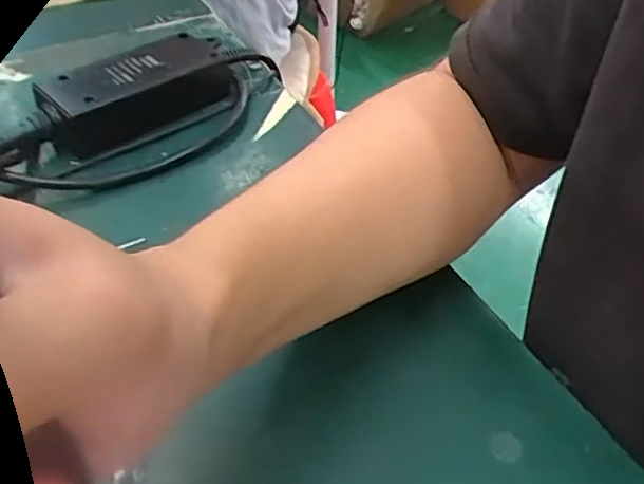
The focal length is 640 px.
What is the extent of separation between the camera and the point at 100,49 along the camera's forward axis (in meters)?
0.514

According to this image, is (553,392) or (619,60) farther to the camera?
(553,392)

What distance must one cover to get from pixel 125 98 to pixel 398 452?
26.5cm

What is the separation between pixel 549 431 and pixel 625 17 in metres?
0.166

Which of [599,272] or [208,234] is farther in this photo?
[599,272]

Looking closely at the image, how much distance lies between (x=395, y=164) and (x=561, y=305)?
3.97 inches

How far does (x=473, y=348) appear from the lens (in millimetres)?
296

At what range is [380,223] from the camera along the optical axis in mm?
262

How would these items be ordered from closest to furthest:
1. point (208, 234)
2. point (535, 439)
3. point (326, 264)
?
point (208, 234) < point (326, 264) < point (535, 439)

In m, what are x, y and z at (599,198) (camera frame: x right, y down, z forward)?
(0.117, -0.018, 0.268)

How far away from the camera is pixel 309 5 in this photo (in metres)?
0.986

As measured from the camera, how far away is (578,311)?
282mm

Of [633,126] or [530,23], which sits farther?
[530,23]

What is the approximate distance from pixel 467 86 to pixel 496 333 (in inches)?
4.91

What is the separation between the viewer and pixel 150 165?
378mm

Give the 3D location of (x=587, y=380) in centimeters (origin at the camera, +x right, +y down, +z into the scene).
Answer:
(11.7, 6.1, 28.1)

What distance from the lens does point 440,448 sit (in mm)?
261

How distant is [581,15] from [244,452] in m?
0.222

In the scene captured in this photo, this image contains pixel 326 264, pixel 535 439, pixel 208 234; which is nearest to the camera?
pixel 208 234

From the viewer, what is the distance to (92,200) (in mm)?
370

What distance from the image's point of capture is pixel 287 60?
914mm

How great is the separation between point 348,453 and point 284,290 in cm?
8.6

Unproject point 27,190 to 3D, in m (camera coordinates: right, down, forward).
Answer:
(-0.167, -0.029, 0.361)
